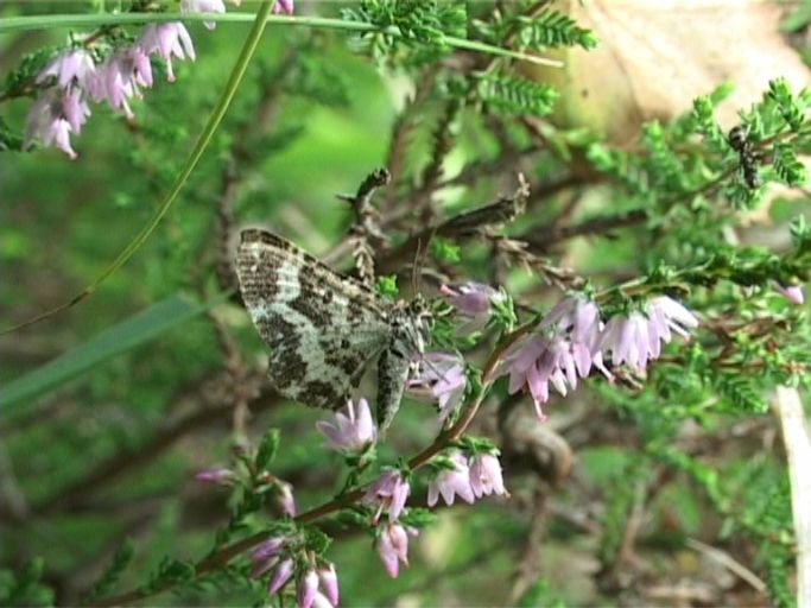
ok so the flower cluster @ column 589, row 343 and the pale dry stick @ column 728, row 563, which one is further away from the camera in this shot The farther one is the pale dry stick.
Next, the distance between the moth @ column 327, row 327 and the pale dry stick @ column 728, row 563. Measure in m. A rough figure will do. About 0.08 m.
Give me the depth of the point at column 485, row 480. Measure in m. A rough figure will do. Depth: 0.16 m.
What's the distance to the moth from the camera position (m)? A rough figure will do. Approximately 0.17 m.
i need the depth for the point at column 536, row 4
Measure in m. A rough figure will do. Its depth is about 0.19 m.
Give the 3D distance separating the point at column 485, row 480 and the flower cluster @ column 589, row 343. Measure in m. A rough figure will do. Around 0.02 m, point to point.
